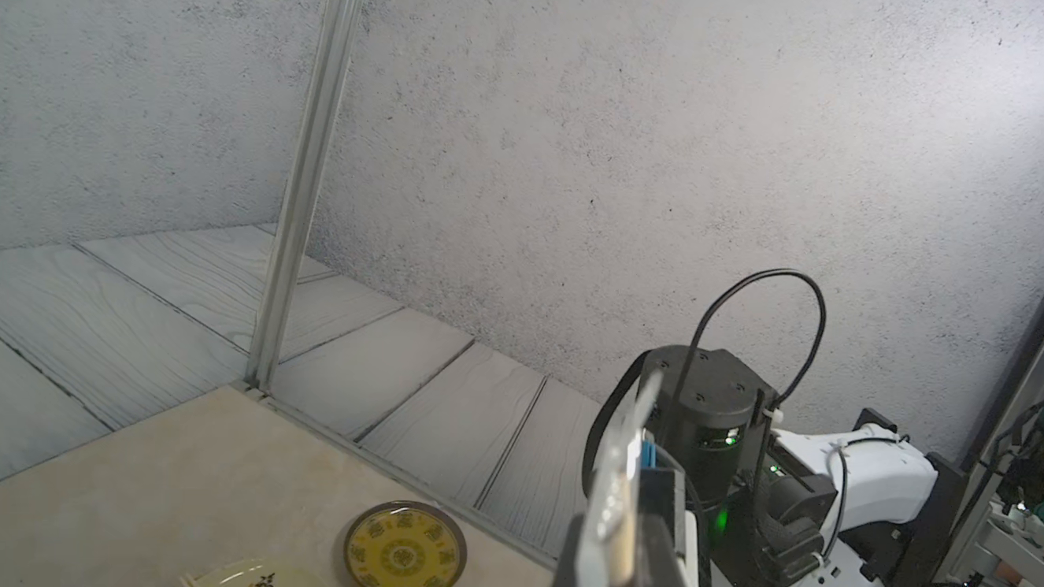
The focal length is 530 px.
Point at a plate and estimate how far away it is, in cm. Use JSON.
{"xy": [402, 547], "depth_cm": 67.1}
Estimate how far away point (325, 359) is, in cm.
85.7
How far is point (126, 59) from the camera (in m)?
0.565
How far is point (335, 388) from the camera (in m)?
0.856
